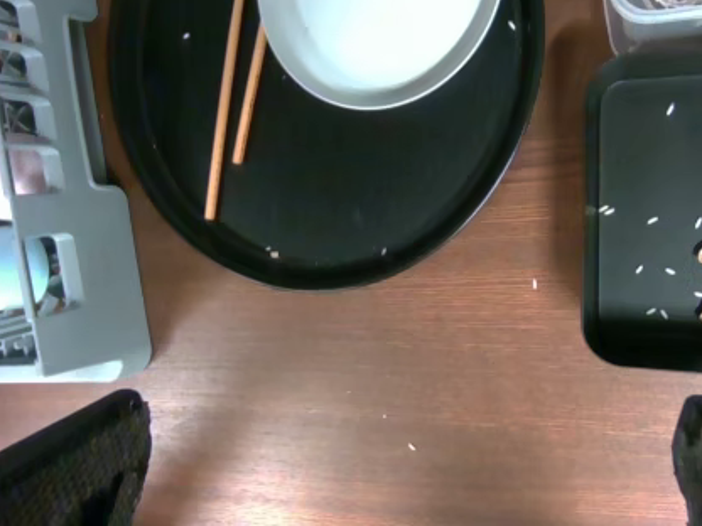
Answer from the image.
(1) how far left-right is the black tray at pixel (355, 189) relative to the hand
Solution: Left by 1.7 in.
(2) Distance of the black tray at pixel (355, 189) from the lens?
Solution: 16.7 in.
